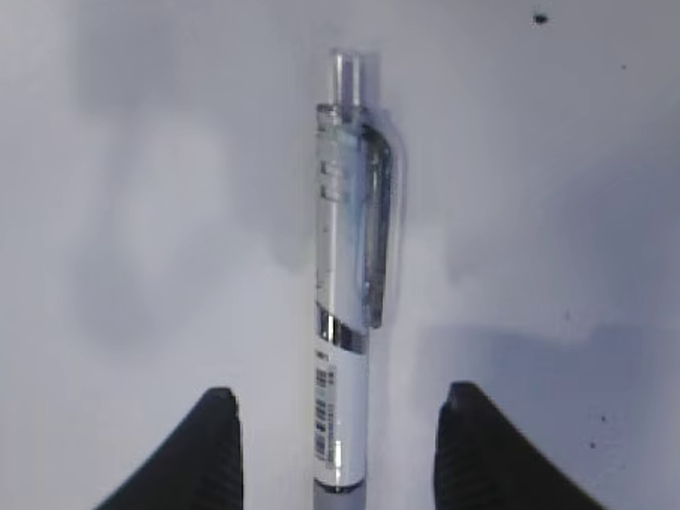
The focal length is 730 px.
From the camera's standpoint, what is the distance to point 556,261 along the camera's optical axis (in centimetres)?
16.0

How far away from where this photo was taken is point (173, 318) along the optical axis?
174mm

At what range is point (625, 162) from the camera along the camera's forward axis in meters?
0.154

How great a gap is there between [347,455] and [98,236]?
0.250 feet

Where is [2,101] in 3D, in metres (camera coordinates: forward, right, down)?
(0.168, -0.077, -0.035)

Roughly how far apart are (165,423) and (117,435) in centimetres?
1.3

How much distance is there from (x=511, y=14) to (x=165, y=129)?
78 mm

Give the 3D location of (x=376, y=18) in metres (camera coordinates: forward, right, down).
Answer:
(0.154, 0.008, -0.049)

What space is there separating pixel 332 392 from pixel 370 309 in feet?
0.065

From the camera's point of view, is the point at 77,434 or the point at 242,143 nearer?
the point at 242,143

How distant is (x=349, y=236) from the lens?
155 millimetres

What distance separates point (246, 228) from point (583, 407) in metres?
0.086

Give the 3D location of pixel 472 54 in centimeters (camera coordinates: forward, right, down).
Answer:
(15.3, 2.7, -4.2)

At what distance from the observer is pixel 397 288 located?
6.52 inches

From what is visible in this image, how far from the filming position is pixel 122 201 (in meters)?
0.169

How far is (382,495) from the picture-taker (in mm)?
177

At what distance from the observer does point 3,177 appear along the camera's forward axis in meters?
0.172

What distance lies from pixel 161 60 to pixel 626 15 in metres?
0.097

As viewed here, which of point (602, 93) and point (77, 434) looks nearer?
point (602, 93)

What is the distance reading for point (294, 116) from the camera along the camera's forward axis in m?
0.160

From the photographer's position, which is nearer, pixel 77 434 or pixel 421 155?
pixel 421 155
